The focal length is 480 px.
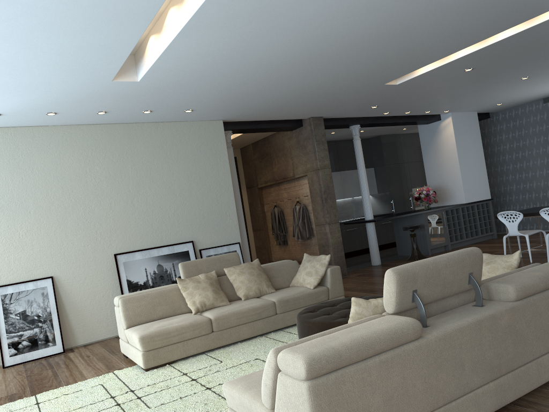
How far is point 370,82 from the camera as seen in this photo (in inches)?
268

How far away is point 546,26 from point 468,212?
5854 millimetres

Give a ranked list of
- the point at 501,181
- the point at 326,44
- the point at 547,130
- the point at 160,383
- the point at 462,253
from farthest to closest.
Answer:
1. the point at 501,181
2. the point at 547,130
3. the point at 326,44
4. the point at 160,383
5. the point at 462,253

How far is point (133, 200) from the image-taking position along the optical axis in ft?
22.7

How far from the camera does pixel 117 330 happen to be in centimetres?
662

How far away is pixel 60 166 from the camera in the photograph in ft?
21.2

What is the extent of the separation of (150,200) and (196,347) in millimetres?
2818

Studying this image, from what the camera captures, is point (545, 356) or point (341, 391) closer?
point (341, 391)

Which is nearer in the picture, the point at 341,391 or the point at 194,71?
the point at 341,391

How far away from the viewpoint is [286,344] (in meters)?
2.40

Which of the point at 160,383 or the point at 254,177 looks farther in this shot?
the point at 254,177

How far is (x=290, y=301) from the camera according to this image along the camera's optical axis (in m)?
5.51

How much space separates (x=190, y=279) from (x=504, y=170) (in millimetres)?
9207

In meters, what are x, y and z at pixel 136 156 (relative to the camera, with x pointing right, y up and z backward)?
(-2.02, 0.73, -6.99)

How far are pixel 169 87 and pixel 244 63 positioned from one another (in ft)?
3.38

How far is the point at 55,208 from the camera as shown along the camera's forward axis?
637 cm

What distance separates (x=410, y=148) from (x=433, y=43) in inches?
312

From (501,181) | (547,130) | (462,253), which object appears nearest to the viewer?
(462,253)

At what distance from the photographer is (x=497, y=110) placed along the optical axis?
449 inches

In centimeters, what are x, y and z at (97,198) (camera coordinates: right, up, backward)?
(-248, 10, -665)

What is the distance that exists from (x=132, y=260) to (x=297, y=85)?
337 centimetres

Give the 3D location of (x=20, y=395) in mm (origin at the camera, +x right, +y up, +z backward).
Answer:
(-2441, -1818, -4562)

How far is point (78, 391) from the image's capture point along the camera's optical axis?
4.35m
